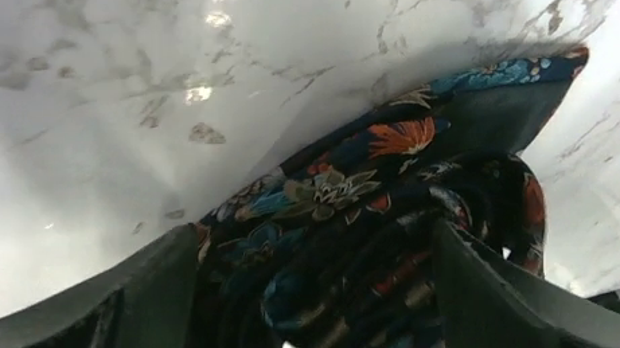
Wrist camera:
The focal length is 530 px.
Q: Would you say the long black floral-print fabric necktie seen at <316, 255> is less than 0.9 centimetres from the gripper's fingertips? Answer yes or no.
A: No.
